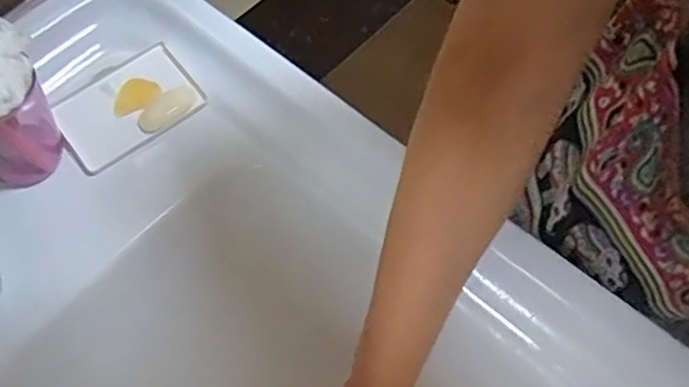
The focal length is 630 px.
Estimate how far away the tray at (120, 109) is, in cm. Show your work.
Edge pixels: (66, 145), (186, 72)
Physical size ≈ 12.0 cm
Size in the image = sqrt((186 - 66)^2 + (145 - 72)^2) = 140 px
Distance from the camera = focal length * physical size / size in the image = 630 * 12.0 / 140 = 54.0 cm
